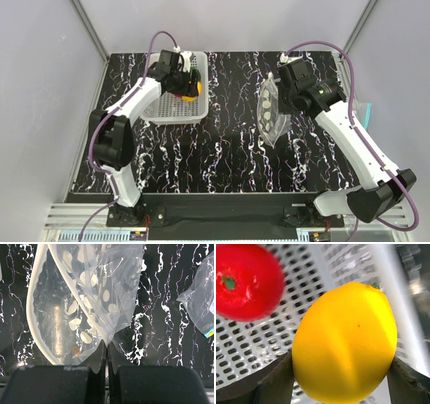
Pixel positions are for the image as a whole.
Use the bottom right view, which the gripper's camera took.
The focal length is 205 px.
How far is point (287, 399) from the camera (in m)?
0.120
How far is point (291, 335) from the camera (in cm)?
25.0
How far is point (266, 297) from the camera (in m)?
0.183
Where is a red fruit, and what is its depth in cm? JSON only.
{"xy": [239, 279], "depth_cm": 16.7}
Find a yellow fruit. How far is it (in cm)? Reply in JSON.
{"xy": [344, 344], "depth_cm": 11.9}
